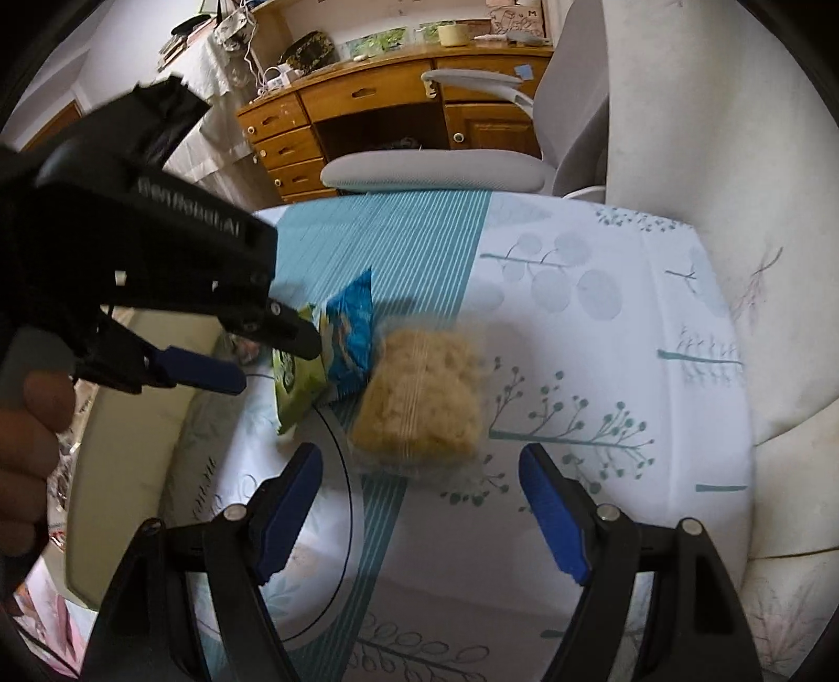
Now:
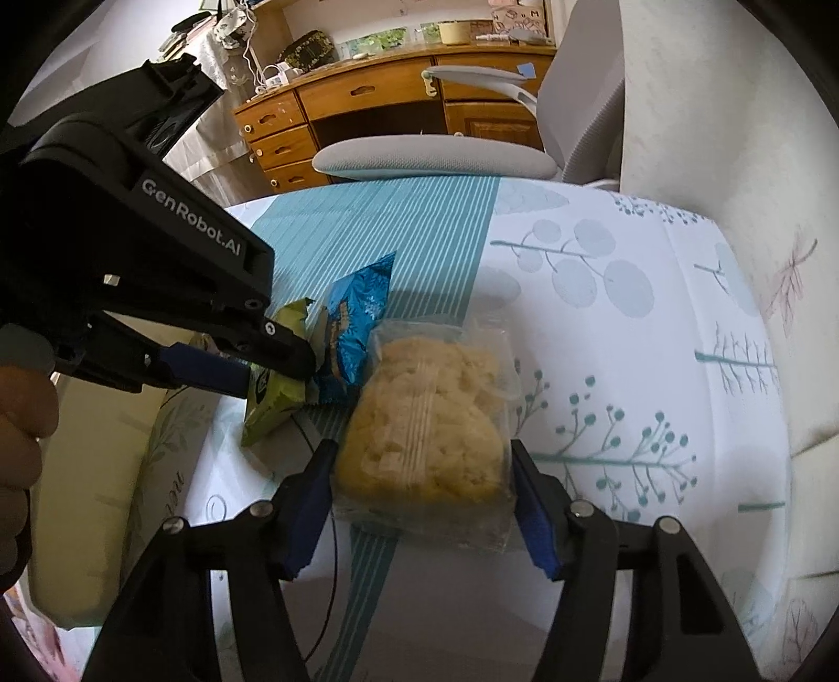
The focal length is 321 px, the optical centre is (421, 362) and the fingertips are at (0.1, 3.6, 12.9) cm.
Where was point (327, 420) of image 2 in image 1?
[345, 409]
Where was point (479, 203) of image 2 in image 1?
[471, 217]
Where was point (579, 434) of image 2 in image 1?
[548, 418]
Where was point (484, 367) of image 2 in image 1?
[465, 350]
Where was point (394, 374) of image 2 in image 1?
[395, 358]
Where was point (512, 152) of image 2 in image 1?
[503, 165]
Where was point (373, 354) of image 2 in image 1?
[379, 345]
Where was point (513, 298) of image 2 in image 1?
[497, 305]
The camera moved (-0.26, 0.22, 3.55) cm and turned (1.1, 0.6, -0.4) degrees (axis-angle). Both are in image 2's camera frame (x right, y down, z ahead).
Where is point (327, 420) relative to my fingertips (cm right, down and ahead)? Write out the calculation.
Match in image 1: (345, 409)
Lens distortion: too large to triangulate
Depth ≈ 15.0 cm
Right of the camera ≈ -4.6 cm
Down from the camera ≈ 2.8 cm
Offset = (right, down, depth) - fingertips = (-4.6, 2.8, 15.0) - (0.1, 3.6, 12.9) = (-4.7, -0.8, 2.1) cm
Is that point where the fingertips would close? no
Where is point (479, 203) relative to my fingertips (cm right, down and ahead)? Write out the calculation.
Match in image 1: (471, 217)
Lens distortion: too large to triangulate
Depth ≈ 21.4 cm
Right of the camera ≈ 4.3 cm
Down from the camera ≈ -11.7 cm
Offset = (right, down, depth) - fingertips = (4.3, -11.7, 21.4) - (0.1, 3.6, 12.9) = (4.2, -15.3, 8.5) cm
Is that point where the fingertips would close? no
